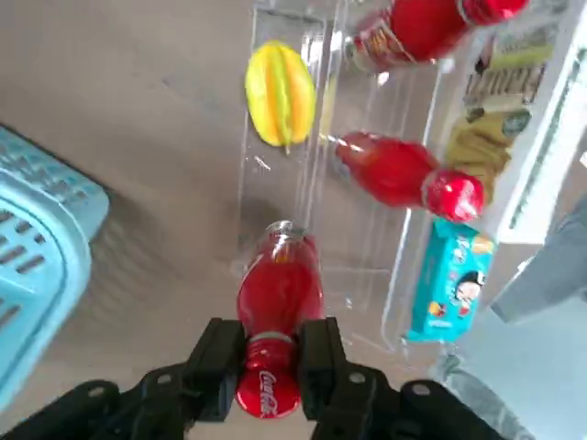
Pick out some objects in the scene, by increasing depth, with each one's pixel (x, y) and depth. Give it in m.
1. blue snack packet: [458, 259]; 0.292 m
2. yellow star fruit: [280, 88]; 0.345 m
3. clear plastic tray: [371, 251]; 0.489 m

